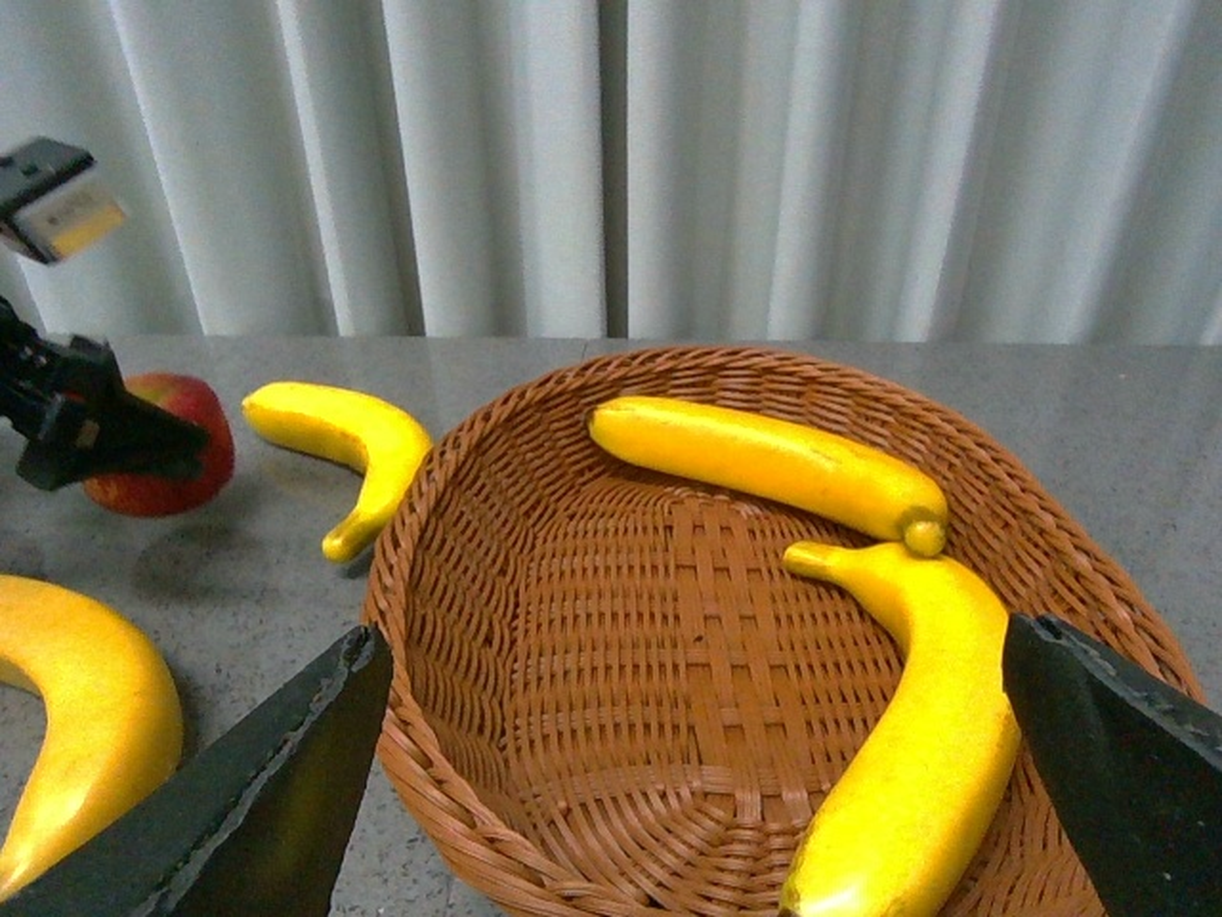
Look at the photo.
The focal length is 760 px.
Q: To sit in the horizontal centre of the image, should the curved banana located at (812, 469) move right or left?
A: left
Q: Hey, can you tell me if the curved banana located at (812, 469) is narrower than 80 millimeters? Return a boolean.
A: True
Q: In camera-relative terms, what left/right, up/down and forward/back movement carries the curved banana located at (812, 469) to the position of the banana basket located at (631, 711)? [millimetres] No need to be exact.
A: left: 88, then down: 89, then back: 81
